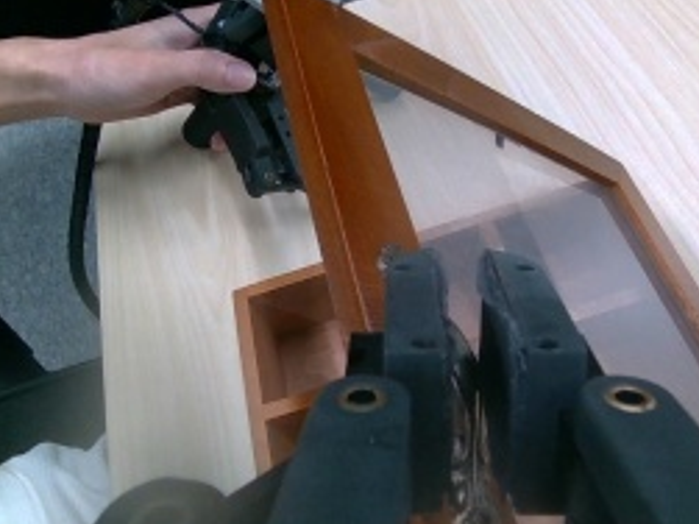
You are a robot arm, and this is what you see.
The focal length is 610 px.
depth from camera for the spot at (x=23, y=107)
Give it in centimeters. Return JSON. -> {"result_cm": 36.5}
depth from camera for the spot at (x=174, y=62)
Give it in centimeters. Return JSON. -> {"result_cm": 32.2}
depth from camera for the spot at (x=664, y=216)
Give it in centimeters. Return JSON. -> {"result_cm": 32.9}
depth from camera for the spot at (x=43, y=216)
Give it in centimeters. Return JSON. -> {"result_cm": 135.7}
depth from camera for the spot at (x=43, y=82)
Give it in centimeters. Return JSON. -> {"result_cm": 34.9}
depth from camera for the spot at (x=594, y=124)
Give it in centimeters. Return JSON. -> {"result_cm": 37.4}
